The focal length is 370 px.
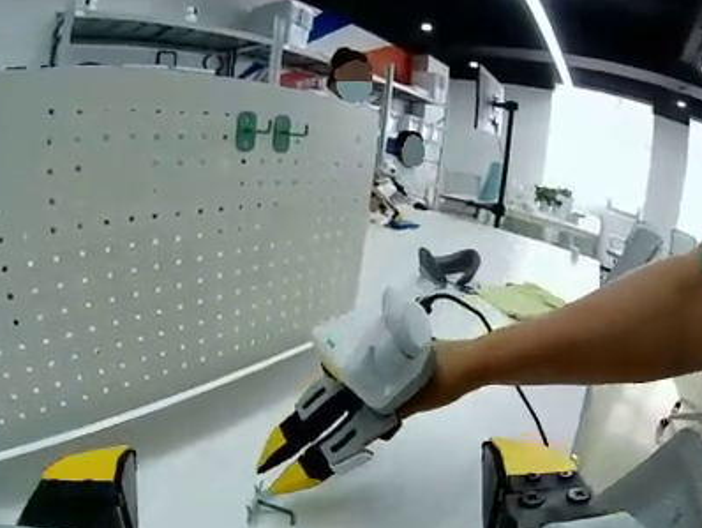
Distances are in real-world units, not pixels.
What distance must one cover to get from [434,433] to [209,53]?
3.11 meters

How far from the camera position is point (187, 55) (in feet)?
7.86

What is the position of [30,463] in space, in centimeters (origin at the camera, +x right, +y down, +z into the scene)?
(-32.1, 20.6, 23.3)

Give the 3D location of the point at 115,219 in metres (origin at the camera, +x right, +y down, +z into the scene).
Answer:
(-0.212, -0.042, 0.289)

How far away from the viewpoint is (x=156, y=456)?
12.18 inches

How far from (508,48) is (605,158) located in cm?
214.8

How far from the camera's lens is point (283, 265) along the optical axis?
1.573 feet

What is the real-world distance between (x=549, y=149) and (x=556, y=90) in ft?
3.25

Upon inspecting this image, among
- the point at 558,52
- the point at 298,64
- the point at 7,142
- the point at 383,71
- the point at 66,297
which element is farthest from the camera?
the point at 383,71

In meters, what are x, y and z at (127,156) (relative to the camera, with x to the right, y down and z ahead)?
(-0.196, -0.099, 0.281)

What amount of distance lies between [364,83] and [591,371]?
5.866ft

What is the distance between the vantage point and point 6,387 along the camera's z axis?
22.4 centimetres

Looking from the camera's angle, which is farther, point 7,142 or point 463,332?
point 463,332

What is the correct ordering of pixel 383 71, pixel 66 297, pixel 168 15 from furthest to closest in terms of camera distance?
pixel 383 71 > pixel 168 15 > pixel 66 297

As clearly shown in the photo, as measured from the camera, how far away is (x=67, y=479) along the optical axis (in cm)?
6.5

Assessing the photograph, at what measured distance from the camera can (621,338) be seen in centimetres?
22.4

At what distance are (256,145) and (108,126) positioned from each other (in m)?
0.17

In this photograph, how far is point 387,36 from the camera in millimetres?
4199

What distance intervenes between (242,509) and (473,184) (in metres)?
4.16

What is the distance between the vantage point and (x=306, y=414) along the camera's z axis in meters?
0.30

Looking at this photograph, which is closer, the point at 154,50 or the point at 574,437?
the point at 574,437

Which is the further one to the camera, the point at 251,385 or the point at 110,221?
the point at 251,385

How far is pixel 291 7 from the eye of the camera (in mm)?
2410
